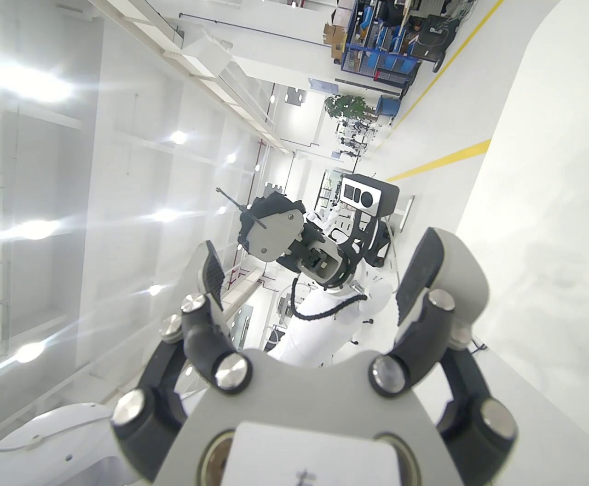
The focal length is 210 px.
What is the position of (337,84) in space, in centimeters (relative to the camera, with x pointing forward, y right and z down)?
(472.6, 57.7, -329.1)

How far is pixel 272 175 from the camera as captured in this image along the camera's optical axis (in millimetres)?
7677

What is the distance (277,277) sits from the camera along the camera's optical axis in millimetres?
7595

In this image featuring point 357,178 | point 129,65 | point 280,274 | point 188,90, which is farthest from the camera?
point 280,274

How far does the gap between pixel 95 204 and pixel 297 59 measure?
15.578ft

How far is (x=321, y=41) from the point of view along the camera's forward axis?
4.274m

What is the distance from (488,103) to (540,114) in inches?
73.88

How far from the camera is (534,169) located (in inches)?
12.44

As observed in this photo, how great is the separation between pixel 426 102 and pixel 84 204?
5.796m

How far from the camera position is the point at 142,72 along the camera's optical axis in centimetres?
391.4

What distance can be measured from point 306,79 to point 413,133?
9.718 feet

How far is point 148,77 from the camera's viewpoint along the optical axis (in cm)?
400.5

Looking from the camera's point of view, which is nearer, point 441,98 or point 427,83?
point 441,98

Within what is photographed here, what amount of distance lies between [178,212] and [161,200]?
0.470 metres

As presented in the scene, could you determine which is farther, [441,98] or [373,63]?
[373,63]

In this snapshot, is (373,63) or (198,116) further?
(198,116)

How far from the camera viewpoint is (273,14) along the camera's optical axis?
4.202m

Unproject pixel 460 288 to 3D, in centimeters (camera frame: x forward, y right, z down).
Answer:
(7.8, 5.6, 2.3)

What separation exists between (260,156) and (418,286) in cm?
817.0

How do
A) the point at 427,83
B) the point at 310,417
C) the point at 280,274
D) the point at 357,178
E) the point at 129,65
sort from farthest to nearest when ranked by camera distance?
1. the point at 280,274
2. the point at 129,65
3. the point at 427,83
4. the point at 357,178
5. the point at 310,417

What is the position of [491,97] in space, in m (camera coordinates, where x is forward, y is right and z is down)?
(1.646, 1.437, -1.042)

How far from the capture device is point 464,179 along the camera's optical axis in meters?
1.672

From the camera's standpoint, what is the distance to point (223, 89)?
5.089 m
